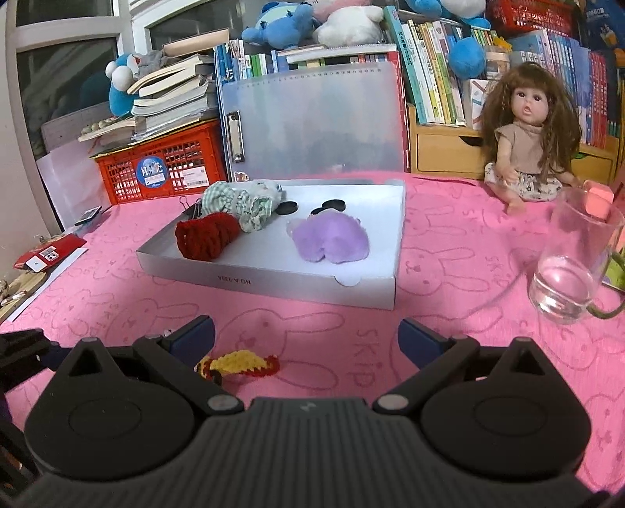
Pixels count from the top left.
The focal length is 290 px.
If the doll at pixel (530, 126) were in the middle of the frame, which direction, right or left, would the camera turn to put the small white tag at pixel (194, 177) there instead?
left
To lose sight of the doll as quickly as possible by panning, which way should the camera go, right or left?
left
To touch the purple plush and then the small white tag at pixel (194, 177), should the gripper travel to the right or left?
left
